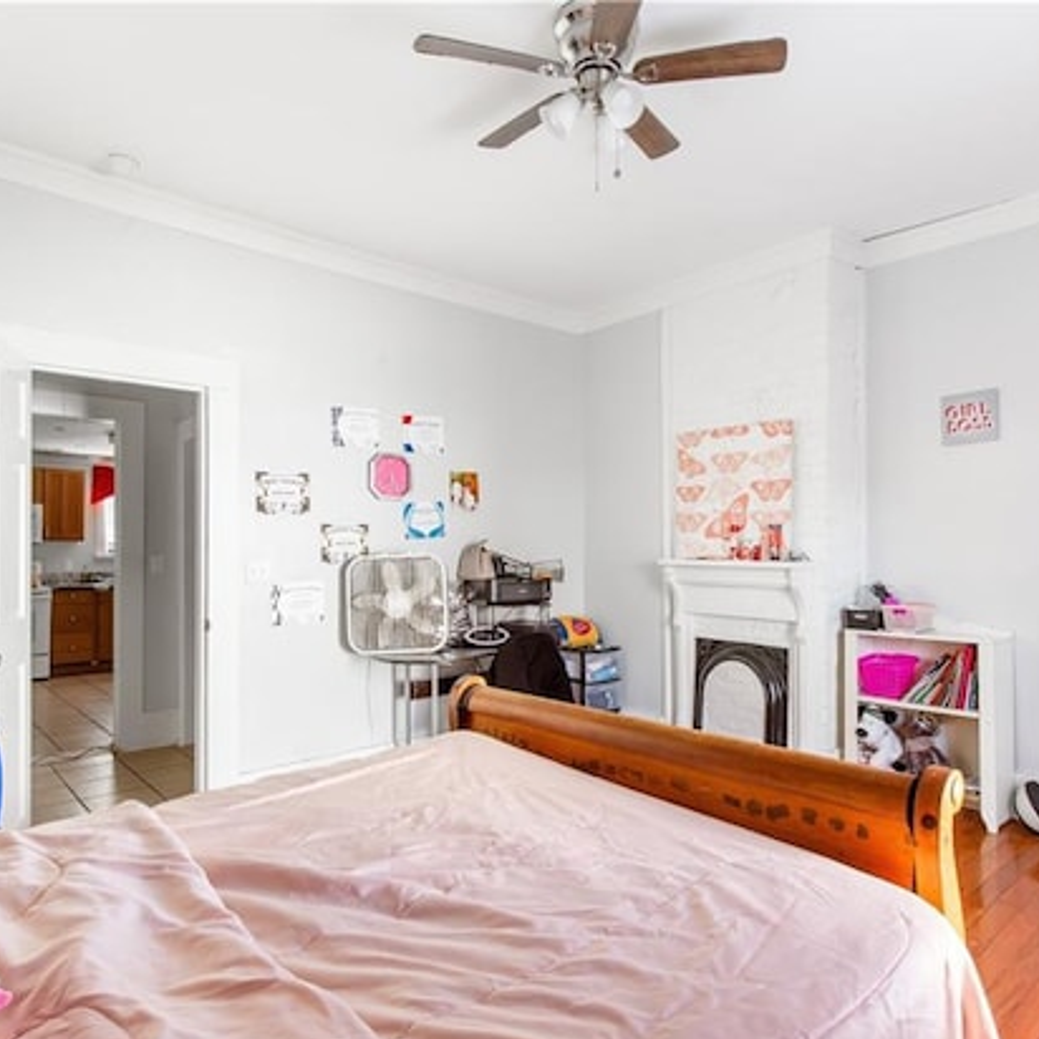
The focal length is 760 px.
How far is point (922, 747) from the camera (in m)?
3.441
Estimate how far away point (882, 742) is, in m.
3.455
